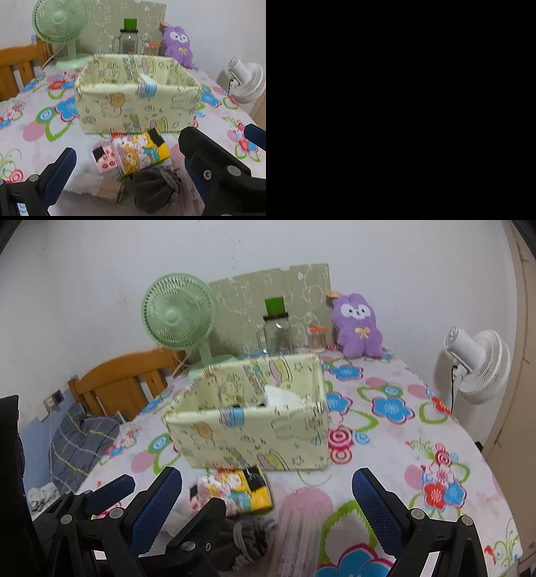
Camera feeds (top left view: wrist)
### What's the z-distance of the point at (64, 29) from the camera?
It's roughly 14.2 inches from the lens.

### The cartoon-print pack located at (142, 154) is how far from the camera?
Depth: 6.9 inches.

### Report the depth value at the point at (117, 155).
Looks like 6.8 inches.

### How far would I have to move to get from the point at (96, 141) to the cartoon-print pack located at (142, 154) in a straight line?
That's roughly 3.6 inches.

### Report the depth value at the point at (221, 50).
I'd estimate 27.1 inches.

